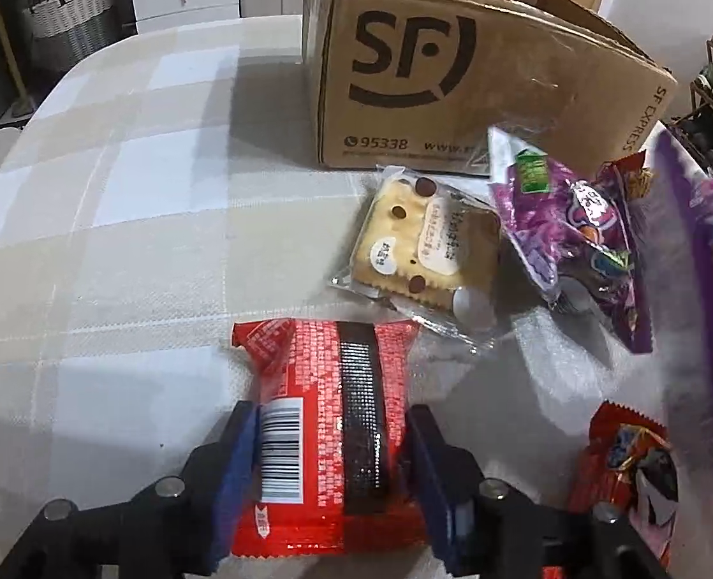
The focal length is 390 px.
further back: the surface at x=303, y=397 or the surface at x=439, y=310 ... the surface at x=439, y=310
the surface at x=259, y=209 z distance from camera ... 20.4 cm
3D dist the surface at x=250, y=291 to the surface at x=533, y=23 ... 19.1 cm
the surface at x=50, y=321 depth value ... 15.2 cm
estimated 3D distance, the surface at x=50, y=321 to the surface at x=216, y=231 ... 10.1 cm
